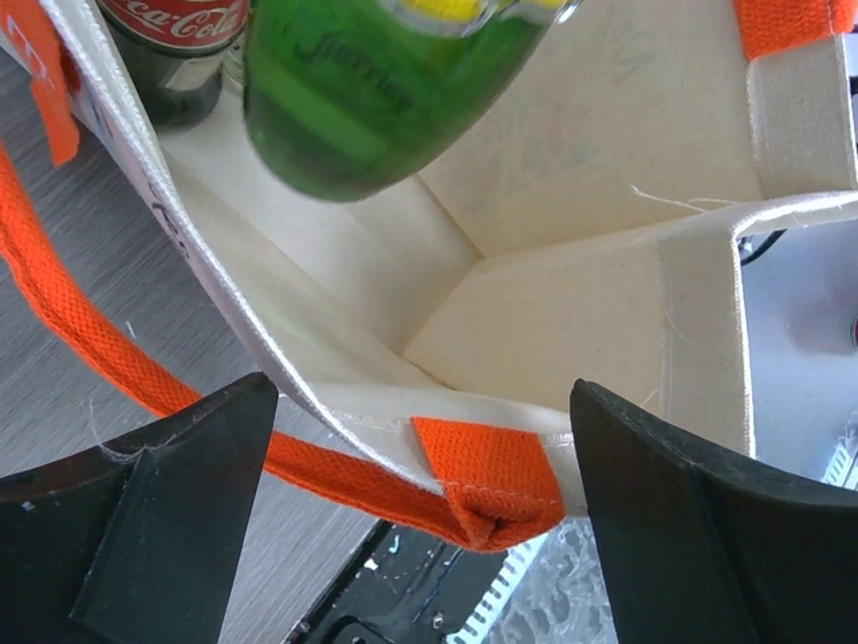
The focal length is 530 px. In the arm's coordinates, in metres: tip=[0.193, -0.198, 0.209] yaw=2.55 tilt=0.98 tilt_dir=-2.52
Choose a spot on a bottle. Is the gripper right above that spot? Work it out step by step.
Bottle: at (170, 40)
Spot straight below the gripper: (275, 352)
Gap right in the image ≈ -0.065 m
Gap up in the image ≈ 0.122 m
Image right, in the arm's axes = (cos(yaw), sin(yaw)) = (cos(2.55), sin(2.55)) = (-0.830, 0.558)
Image up, in the arm's axes = (-sin(yaw), cos(yaw)) = (-0.558, -0.830)
Move = gap right × image right + gap up × image up = -0.065 × (-0.830, 0.558) + 0.122 × (-0.558, -0.830) = (-0.014, -0.138) m
New position = tip + move = (0.193, -0.198) + (-0.014, -0.138) = (0.179, -0.336) m
Length of the move = √((-0.014)² + (-0.138)²) = 0.139 m
Lined up (within 0.02 m)? 0.139 ≥ 0.02, so no
